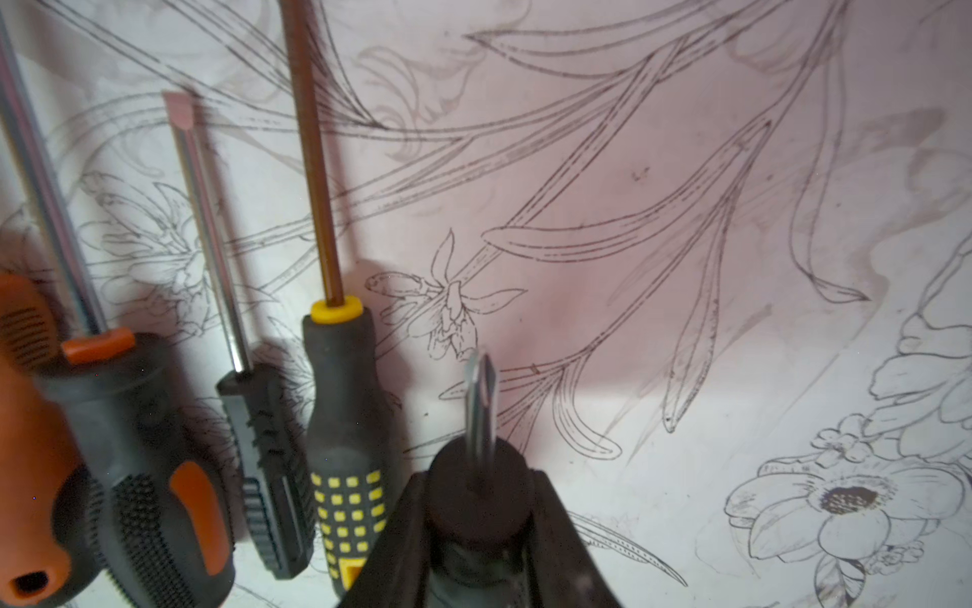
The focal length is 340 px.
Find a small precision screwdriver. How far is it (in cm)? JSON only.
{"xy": [278, 503], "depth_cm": 11.0}
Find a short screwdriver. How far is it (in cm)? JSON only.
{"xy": [352, 454], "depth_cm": 9.4}
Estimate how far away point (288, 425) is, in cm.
11.9
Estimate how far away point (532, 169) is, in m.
0.092
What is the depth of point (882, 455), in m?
0.132
